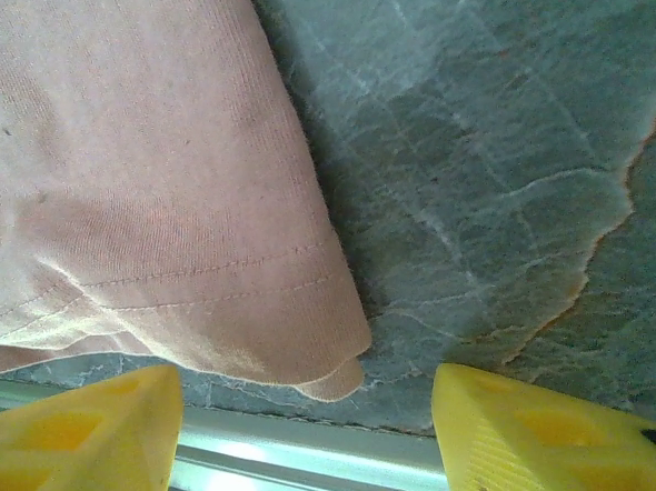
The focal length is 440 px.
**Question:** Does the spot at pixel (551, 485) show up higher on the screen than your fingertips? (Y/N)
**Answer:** N

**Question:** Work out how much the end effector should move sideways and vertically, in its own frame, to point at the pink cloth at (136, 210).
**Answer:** left: 0.041 m, then up: 0.029 m

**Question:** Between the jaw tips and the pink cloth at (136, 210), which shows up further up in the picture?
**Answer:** the pink cloth at (136, 210)

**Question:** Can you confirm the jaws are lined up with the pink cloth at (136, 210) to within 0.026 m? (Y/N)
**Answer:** N

